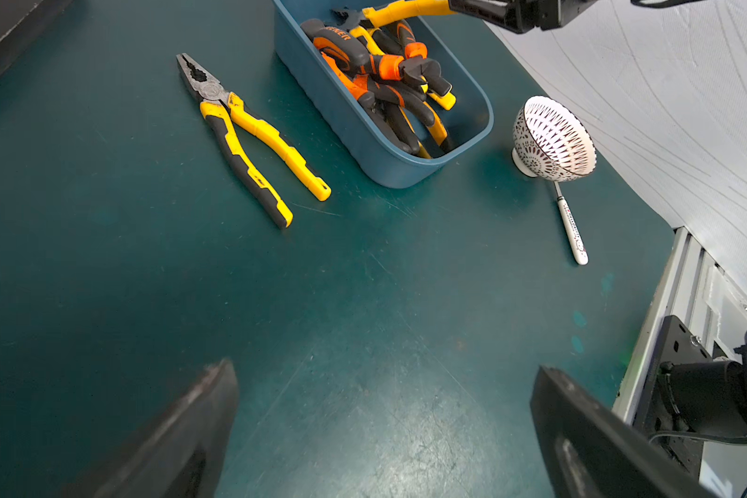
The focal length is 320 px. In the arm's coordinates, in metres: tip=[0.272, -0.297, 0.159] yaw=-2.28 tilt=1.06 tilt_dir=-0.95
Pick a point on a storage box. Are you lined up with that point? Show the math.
Storage box: pixel (325, 101)
Where the gripper would land if it went straight down: (299, 400)
Error right in the picture ~ -0.012 m (as if seen from straight overhead; perspective puts the point's pixel right of the landing spot)
Error up in the picture ~ 0.231 m
Picture right, in the arm's axes = (cos(yaw), sin(yaw)) = (cos(-2.28), sin(-2.28)) = (-0.651, -0.759)
Picture up, in the arm's axes = (-sin(yaw), cos(yaw)) = (0.759, -0.651)
Move = error right * picture right + error up * picture up = -0.012 * (-0.651, -0.759) + 0.231 * (0.759, -0.651) = (0.183, -0.141) m
Goal = tip + move = (0.272, -0.297) + (0.183, -0.141) = (0.455, -0.438) m
Length of the move = sqrt(0.183**2 + (-0.141)**2) = 0.231 m
Lined up (within 0.02 m)? 0.231 >= 0.02, so no
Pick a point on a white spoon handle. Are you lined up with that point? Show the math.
White spoon handle: pixel (572, 232)
Where the gripper would land if it went straight down: (299, 400)
Error right in the picture ~ 0.307 m
Error up in the picture ~ 0.169 m
Picture right, in the arm's axes = (cos(yaw), sin(yaw)) = (cos(-2.28), sin(-2.28)) = (-0.651, -0.759)
Picture up, in the arm's axes = (-sin(yaw), cos(yaw)) = (0.759, -0.651)
Move = error right * picture right + error up * picture up = 0.307 * (-0.651, -0.759) + 0.169 * (0.759, -0.651) = (-0.072, -0.343) m
Goal = tip + move = (0.272, -0.297) + (-0.072, -0.343) = (0.200, -0.640) m
Length of the move = sqrt((-0.072)**2 + (-0.343)**2) = 0.350 m
Lined up (within 0.02 m)? 0.350 >= 0.02, so no
